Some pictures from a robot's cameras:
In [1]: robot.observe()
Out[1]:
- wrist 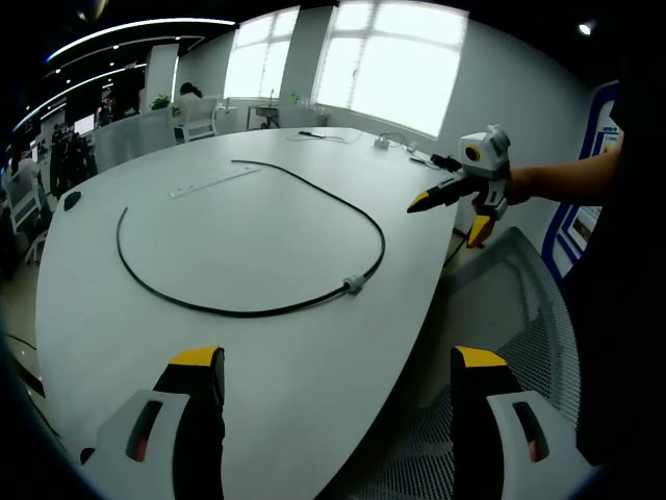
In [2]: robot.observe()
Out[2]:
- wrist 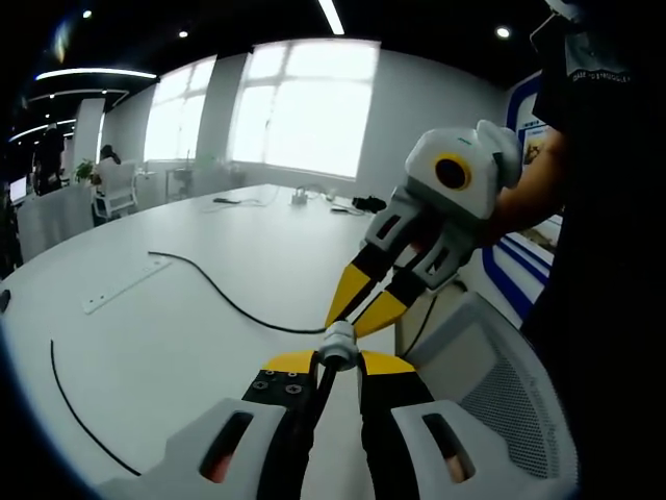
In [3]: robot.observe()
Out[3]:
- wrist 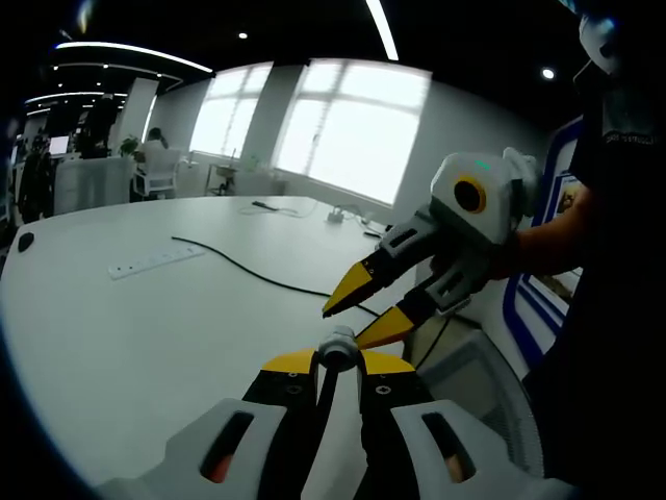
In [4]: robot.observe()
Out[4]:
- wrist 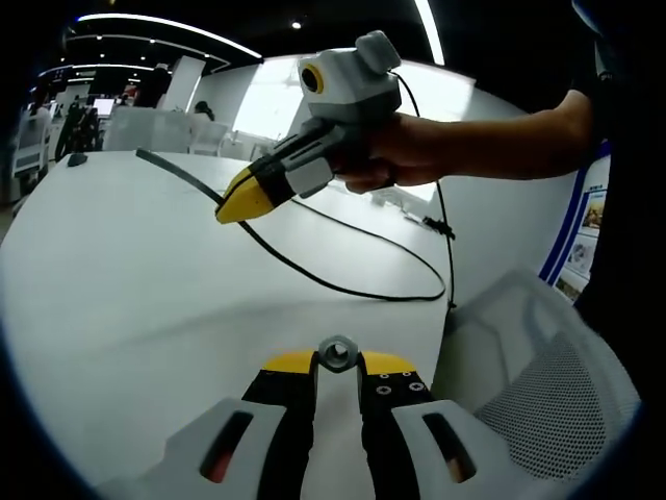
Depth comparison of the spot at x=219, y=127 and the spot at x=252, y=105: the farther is the spot at x=252, y=105.
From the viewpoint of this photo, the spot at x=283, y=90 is three hundred nineteen centimetres away.
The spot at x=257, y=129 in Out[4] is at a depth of three hundred sixty-one centimetres.
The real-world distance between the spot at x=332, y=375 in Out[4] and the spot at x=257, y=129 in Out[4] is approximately four hundred fifty-one centimetres.
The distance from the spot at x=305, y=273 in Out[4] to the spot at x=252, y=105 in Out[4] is four hundred eighty-eight centimetres.
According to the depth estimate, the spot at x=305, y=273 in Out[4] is thirty centimetres from the camera.
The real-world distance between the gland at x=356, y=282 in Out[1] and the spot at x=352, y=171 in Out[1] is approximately fifty-eight centimetres.
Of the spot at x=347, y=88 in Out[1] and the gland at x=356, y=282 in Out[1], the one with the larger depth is the spot at x=347, y=88 in Out[1].
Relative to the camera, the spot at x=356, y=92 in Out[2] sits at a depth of one hundred ninety-six centimetres.
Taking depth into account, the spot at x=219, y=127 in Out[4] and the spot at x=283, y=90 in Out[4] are one hundred sixty-seven centimetres apart.
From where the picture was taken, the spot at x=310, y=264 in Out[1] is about thirty-five centimetres away.
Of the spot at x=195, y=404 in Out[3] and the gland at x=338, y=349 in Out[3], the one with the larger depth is the spot at x=195, y=404 in Out[3].
